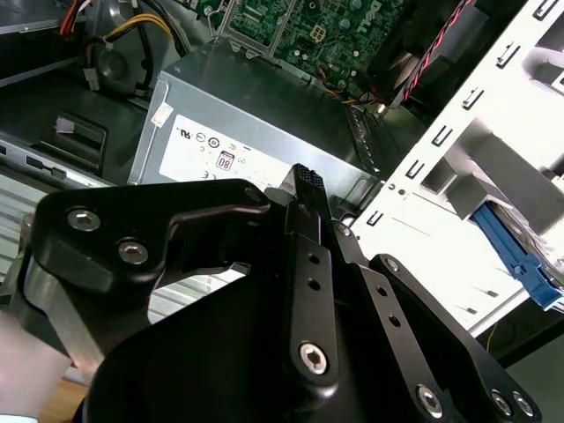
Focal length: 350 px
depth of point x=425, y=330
99 millimeters from the camera.
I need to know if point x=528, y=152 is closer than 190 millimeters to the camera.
nope
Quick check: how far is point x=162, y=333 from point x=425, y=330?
Straight line: 73 millimeters.
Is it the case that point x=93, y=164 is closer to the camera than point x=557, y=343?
yep
